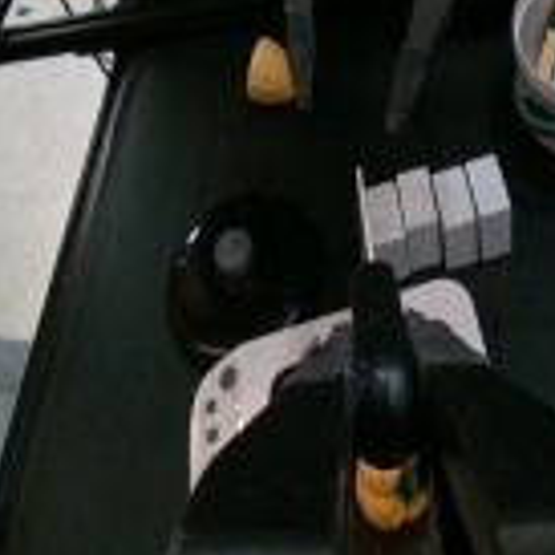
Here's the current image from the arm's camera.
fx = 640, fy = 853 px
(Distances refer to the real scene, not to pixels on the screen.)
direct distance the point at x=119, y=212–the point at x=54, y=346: 10.5 cm
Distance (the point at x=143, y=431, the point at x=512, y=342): 25.5 cm
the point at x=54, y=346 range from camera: 51.7 cm
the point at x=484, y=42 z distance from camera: 54.1 cm
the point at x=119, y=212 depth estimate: 57.0 cm
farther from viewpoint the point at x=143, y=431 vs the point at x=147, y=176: the point at x=147, y=176
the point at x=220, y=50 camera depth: 64.3 cm
